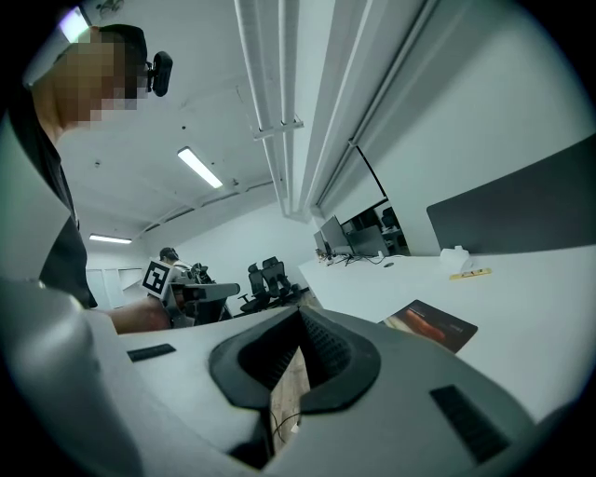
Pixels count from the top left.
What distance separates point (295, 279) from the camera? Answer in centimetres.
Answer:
350.6
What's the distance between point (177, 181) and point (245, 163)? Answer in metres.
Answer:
1.646
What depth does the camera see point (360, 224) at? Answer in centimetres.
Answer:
193.3
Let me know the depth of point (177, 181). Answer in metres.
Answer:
2.494
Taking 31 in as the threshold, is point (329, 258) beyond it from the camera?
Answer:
Yes.
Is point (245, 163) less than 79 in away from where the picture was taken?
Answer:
No.
